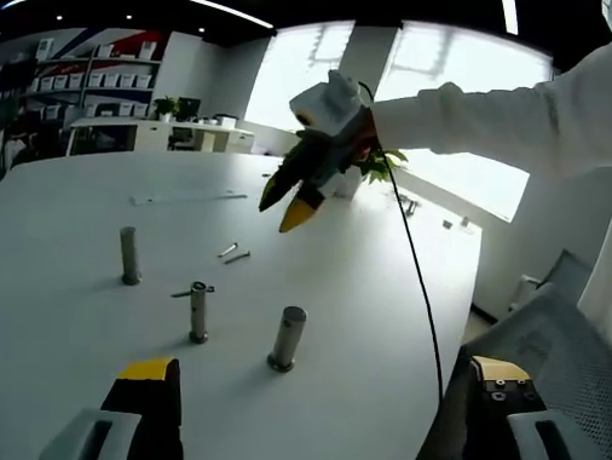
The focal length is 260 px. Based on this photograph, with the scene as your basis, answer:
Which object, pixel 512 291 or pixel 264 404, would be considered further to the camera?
pixel 512 291

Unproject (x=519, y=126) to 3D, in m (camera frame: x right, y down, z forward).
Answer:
(0.240, -0.126, 0.199)

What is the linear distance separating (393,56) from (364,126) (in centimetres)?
278.4

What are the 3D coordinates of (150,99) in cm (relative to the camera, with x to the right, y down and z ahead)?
(-295.4, -251.7, 374.6)

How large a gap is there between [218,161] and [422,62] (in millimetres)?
2399

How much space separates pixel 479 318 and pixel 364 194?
1865mm

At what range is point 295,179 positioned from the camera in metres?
0.34

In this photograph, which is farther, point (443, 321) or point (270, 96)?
point (270, 96)

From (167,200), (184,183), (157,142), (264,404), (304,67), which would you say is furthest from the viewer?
(304,67)

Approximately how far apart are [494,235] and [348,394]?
2295 mm

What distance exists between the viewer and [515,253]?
1.68 meters

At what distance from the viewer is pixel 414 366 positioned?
0.806ft

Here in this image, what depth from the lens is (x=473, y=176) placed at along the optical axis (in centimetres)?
192.3

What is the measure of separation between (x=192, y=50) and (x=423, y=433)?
5.82 meters

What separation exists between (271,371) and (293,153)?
0.27m

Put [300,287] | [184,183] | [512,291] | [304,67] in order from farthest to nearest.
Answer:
[304,67]
[512,291]
[184,183]
[300,287]

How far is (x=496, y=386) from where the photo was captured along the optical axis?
6.3cm

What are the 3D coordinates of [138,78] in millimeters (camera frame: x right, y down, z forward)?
(-3115, -2874, 3364)

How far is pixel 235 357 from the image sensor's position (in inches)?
8.13

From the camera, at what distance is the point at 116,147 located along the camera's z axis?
134.63 inches

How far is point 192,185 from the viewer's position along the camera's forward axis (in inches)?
24.05

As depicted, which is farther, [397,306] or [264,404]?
[397,306]

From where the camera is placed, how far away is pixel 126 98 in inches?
134.38
